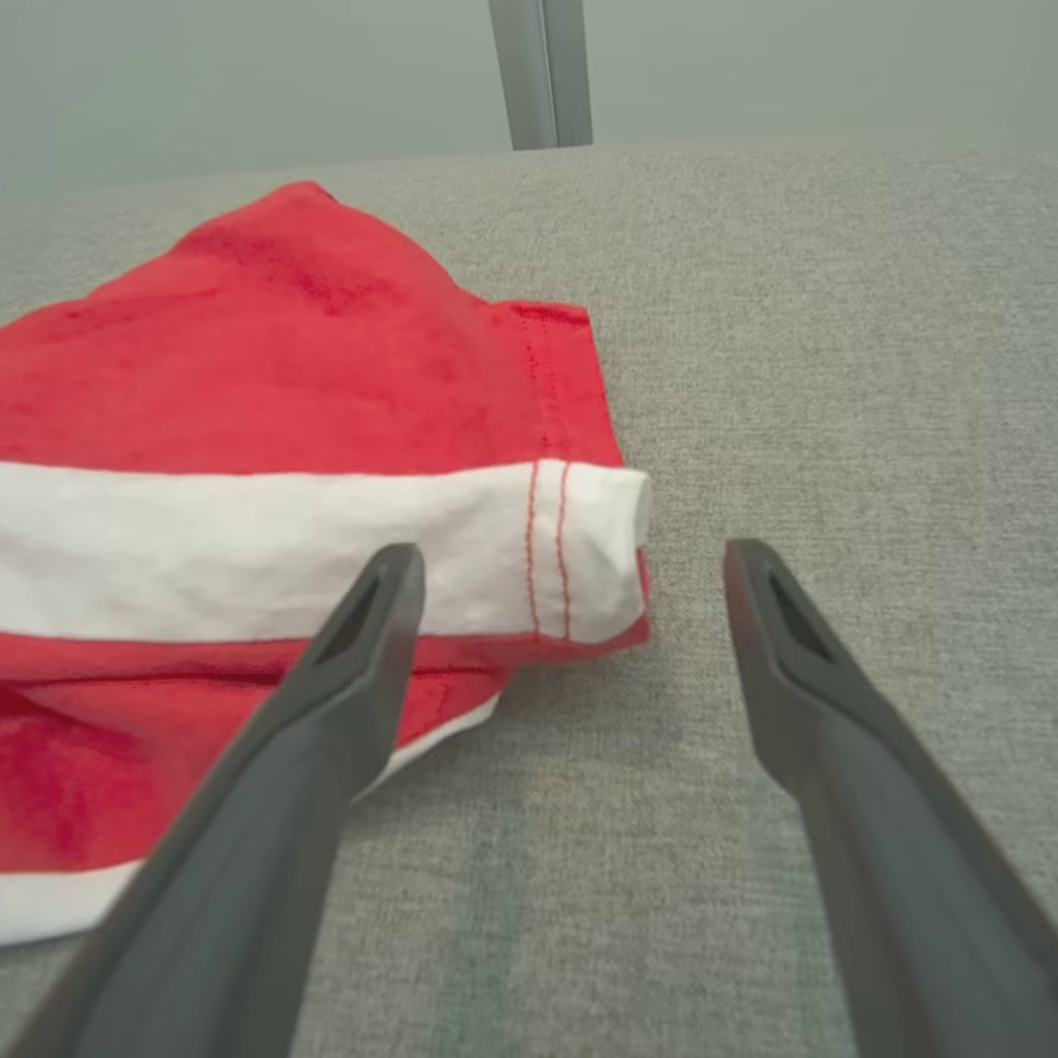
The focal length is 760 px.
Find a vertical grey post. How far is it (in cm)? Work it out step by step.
Position in the image: (522, 28)
Edges: (496, 53), (585, 44)
Size in pixels = √((585 - 496)² + (53 - 44)²) = 89 px
Real size ≈ 7.1 cm
Depth = focal length · real size / size in pixels = 760 · 7.1 / 89 = 60.6 cm
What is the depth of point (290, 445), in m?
0.16
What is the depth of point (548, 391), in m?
0.19
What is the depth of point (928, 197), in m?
0.27
